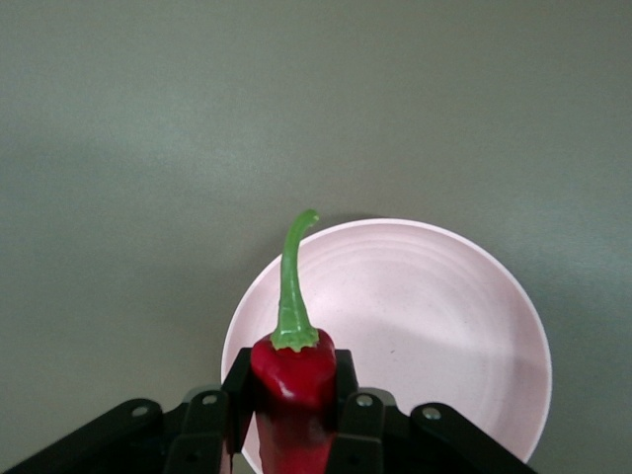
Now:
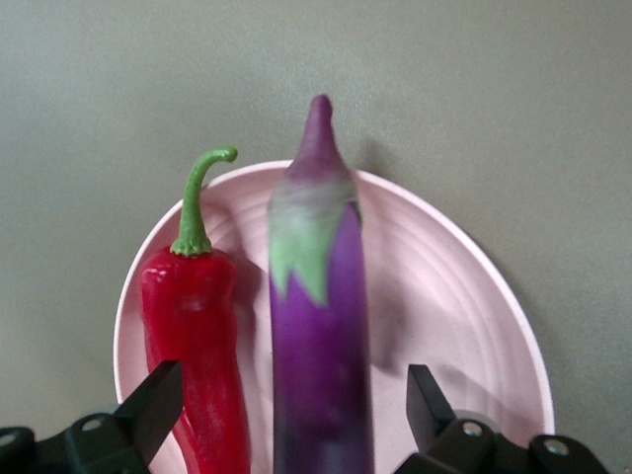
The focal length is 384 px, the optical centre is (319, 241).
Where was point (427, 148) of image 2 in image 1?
[410, 190]
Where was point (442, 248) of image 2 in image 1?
[447, 250]
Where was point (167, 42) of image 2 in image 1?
[180, 157]
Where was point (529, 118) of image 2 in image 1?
[464, 158]
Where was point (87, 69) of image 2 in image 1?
[99, 193]
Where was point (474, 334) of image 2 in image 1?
[479, 295]
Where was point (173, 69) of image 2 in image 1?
[192, 177]
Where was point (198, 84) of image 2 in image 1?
[220, 184]
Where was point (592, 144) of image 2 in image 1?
[501, 166]
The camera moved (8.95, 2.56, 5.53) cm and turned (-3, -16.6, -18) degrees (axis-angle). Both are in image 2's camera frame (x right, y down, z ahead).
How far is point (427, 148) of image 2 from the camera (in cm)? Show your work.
Same point in image 1: (410, 190)
Lens distortion: small
Corrected for the turn = (410, 190) rotated by (3, 16.6, 18) degrees = (556, 216)
Parallax in x = 556 - 427 = 129 px
Pixels from centre = 556 - 319 = 237 px
Depth = (focal length × move right - pixels from centre × move ahead) / parallax = (384 × 8.95 - 237 × 5.53) / 129 = (3436.8 - 1310.61) / 129 = 2126.19 / 129 = 16.5 cm
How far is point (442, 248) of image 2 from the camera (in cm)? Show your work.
Same point in image 1: (447, 250)
Lens distortion: small
Corrected for the turn = (447, 250) rotated by (3, 16.6, 18) degrees = (578, 294)
Parallax in x = 578 - 442 = 136 px
Pixels from centre = 578 - 319 = 259 px
Depth = (focal length × move right - pixels from centre × move ahead) / parallax = (384 × 8.95 - 259 × 5.53) / 136 = (3436.8 - 1432.27) / 136 = 2004.53 / 136 = 14.7 cm
